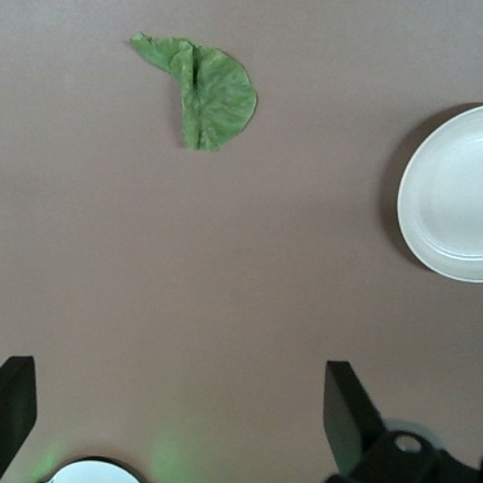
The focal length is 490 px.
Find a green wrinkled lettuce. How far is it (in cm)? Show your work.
Location: (217, 89)
Edges: (177, 38), (231, 137)
Size in pixels = √((231 − 177)² + (137 − 38)²) = 113 px
True size ≈ 11.8 cm
Distance = focal length × true size ÷ size in pixels = 490 × 11.8 ÷ 113 = 51.2 cm
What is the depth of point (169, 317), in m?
0.61
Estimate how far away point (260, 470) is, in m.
0.68
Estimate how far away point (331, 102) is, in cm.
52.3
